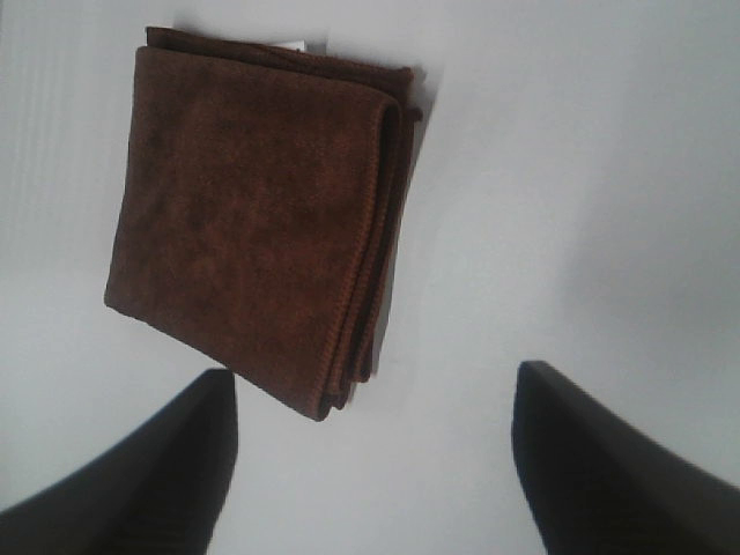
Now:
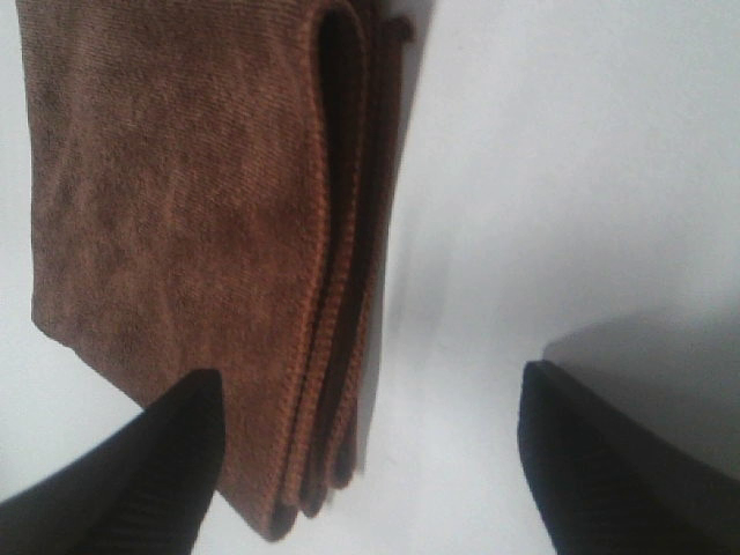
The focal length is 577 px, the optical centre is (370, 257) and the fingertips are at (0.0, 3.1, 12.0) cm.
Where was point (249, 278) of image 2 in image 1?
[312, 251]
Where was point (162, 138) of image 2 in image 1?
[253, 168]
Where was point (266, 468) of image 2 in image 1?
[317, 368]
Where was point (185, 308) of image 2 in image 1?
[259, 275]
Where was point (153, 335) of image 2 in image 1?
[226, 299]
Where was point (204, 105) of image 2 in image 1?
[289, 149]
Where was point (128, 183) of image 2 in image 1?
[220, 197]
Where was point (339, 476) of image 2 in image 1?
[363, 372]
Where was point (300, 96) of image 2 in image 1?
[365, 144]
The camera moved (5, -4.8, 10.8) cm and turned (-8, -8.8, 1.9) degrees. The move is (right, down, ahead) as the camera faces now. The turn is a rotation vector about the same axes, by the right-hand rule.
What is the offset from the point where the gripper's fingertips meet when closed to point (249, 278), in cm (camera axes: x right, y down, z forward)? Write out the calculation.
Match in image 1: (312, 251)
Lens distortion: small
Corrected for the turn = (312, 251) rotated by (8, 8.8, -1.9) degrees = (399, 170)
Disparity in x = 399 − 249 = 150 px
Pixels from centre = 399 − 370 = 29 px
Depth = (focal length × move right − pixels from centre × move ahead) / disparity = (577 × 5 − 29 × 10.8) / 150 = (2885 − 313.2) / 150 = 2571.8 / 150 = 17.1 cm
Right of the camera = (x − centre x) × depth / focal length = (249 − 370) × 17.1 / 577 = -3.6 cm
Down from the camera = (y − centre y) × depth / focal length = (278 − 257) × 17.1 / 577 = 0.6 cm
Offset = (right, down, depth) − fingertips = (-3.6, 0.6, 17.1) − (0.0, 3.1, 12.0) = (-3.6, -2.5, 5.1) cm
Would closing now pinch that exact spot? no
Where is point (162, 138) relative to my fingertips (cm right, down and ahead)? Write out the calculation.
Match in image 1: (253, 168)
Lens distortion: small
Corrected for the turn = (253, 168) rotated by (8, 8.8, -1.9) degrees = (337, 88)
Disparity in x = 337 − 162 = 175 px
Pixels from centre = 337 − 370 = -33 px
Depth = (focal length × move right − pixels from centre × move ahead) / disparity = (577 × 5 − (-33) × 10.8) / 175 = (2885 − (-356.4)) / 175 = 3241.4 / 175 = 18.5 cm
Right of the camera = (x − centre x) × depth / focal length = (162 − 370) × 18.5 / 577 = -6.7 cm
Down from the camera = (y − centre y) × depth / focal length = (138 − 257) × 18.5 / 577 = -3.8 cm
Offset = (right, down, depth) − fingertips = (-6.7, -3.8, 18.5) − (0.0, 3.1, 12.0) = (-6.7, -6.9, 6.5) cm
Would closing now pinch that exact spot? no
